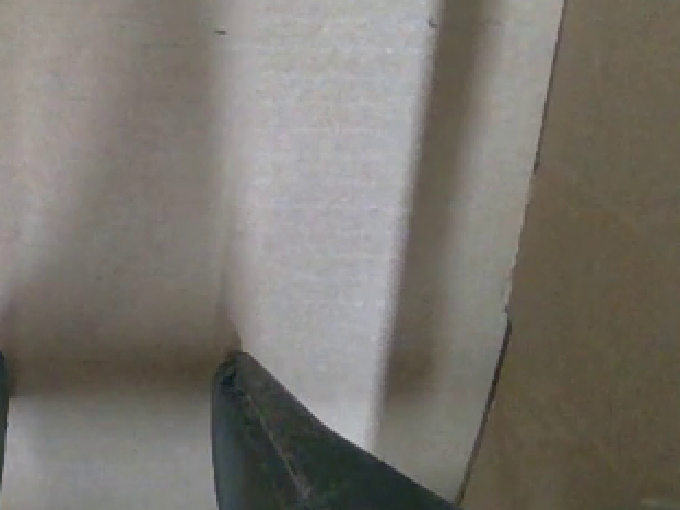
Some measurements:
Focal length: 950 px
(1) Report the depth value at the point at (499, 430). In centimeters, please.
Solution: 15 centimeters
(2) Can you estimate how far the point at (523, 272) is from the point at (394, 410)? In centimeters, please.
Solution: 3 centimeters
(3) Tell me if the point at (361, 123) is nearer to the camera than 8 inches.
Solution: Yes
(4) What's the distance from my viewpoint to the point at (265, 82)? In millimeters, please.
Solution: 129 millimeters
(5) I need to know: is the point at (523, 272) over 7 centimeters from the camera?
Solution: Yes
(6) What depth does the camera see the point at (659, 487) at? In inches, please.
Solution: 4 inches
